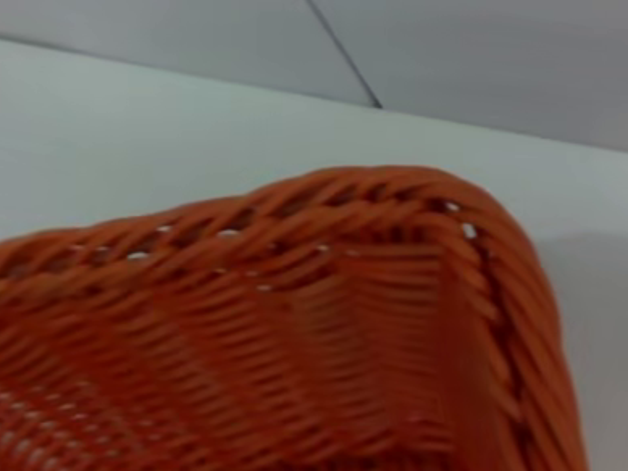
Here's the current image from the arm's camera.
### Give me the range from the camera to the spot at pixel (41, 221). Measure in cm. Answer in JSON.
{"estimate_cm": 41.0}

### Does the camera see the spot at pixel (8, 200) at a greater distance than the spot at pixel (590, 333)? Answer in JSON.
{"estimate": true}

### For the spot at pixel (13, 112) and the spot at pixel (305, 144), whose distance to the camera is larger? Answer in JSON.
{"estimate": "spot at pixel (13, 112)"}

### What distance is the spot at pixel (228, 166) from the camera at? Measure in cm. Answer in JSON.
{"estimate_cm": 38.2}

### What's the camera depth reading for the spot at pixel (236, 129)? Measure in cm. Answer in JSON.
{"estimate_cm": 38.9}

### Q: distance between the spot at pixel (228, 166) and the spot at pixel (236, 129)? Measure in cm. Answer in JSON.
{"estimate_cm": 1.7}

